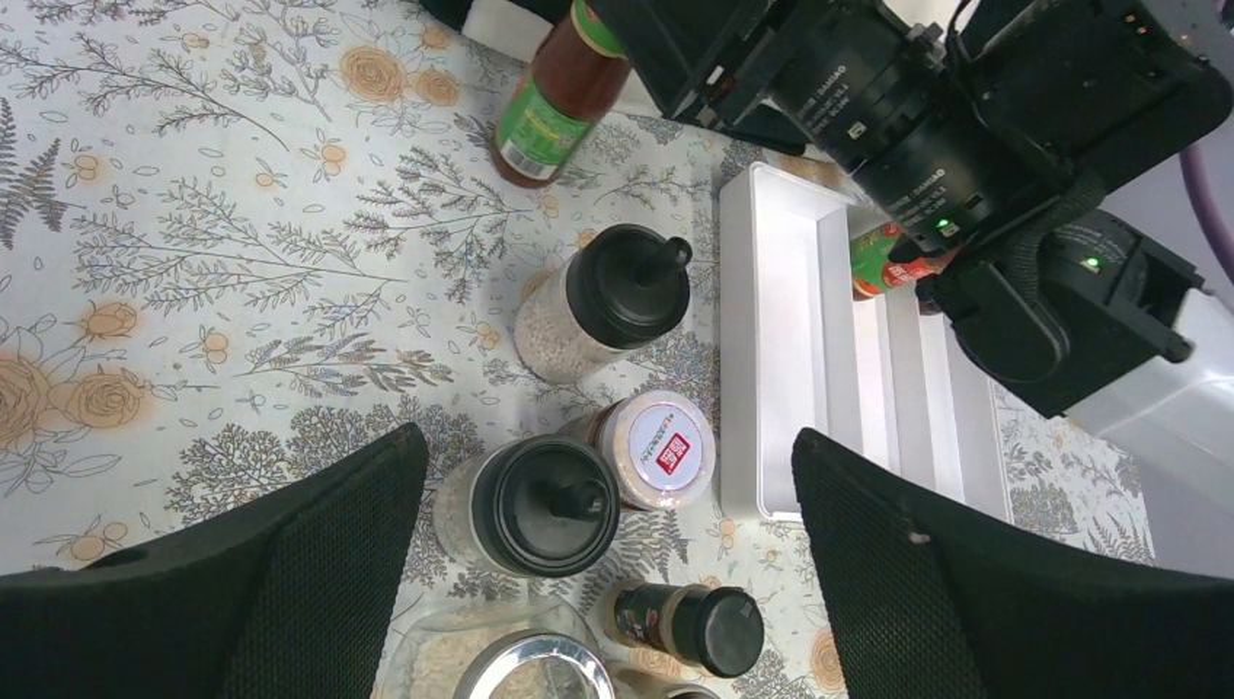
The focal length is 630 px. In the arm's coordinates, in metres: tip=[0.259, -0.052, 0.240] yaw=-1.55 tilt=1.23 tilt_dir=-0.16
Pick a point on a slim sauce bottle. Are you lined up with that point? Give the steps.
Slim sauce bottle: pixel (568, 91)
Going straight down, the gripper lands at: (468, 488)
Gap right in the picture ≈ 0.038 m
Gap up in the picture ≈ 0.216 m
Picture right, in the arm's axes = (cos(yaw), sin(yaw)) = (cos(-1.55), sin(-1.55)) = (0.021, -1.000)
Picture up, in the arm's axes = (-sin(yaw), cos(yaw)) = (1.000, 0.021)
Move = gap right * picture right + gap up * picture up = 0.038 * (0.021, -1.000) + 0.216 * (1.000, 0.021) = (0.217, -0.033) m
Target = tip + move = (0.259, -0.052) + (0.217, -0.033) = (0.476, -0.085) m
Distance to move = sqrt(0.217^2 + (-0.033)^2) = 0.219 m
Lined up (within 0.02 m)? 0.219 >= 0.02, so no
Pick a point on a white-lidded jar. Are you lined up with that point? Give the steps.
White-lidded jar: pixel (649, 433)
Going straight down, the gripper lands at: (468, 488)
Gap right in the picture ≈ 0.090 m
Gap up in the picture ≈ 0.032 m
Picture right, in the arm's axes = (cos(yaw), sin(yaw)) = (cos(-1.55), sin(-1.55)) = (0.021, -1.000)
Picture up, in the arm's axes = (-sin(yaw), cos(yaw)) = (1.000, 0.021)
Move = gap right * picture right + gap up * picture up = 0.090 * (0.021, -1.000) + 0.032 * (1.000, 0.021) = (0.034, -0.089) m
Target = tip + move = (0.259, -0.052) + (0.034, -0.089) = (0.293, -0.141) m
Distance to move = sqrt(0.034^2 + (-0.089)^2) = 0.095 m
Lined up (within 0.02 m)? 0.095 >= 0.02, so no
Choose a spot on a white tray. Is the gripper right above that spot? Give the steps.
White tray: pixel (846, 367)
Going straight down, the gripper lands at: (468, 488)
Gap right in the picture ≈ 0.313 m
Gap up in the picture ≈ 0.118 m
Picture right, in the arm's axes = (cos(yaw), sin(yaw)) = (cos(-1.55), sin(-1.55)) = (0.021, -1.000)
Picture up, in the arm's axes = (-sin(yaw), cos(yaw)) = (1.000, 0.021)
Move = gap right * picture right + gap up * picture up = 0.313 * (0.021, -1.000) + 0.118 * (1.000, 0.021) = (0.125, -0.311) m
Target = tip + move = (0.259, -0.052) + (0.125, -0.311) = (0.384, -0.363) m
Distance to move = sqrt(0.125^2 + (-0.311)^2) = 0.335 m
Lined up (within 0.02 m)? 0.335 >= 0.02, so no
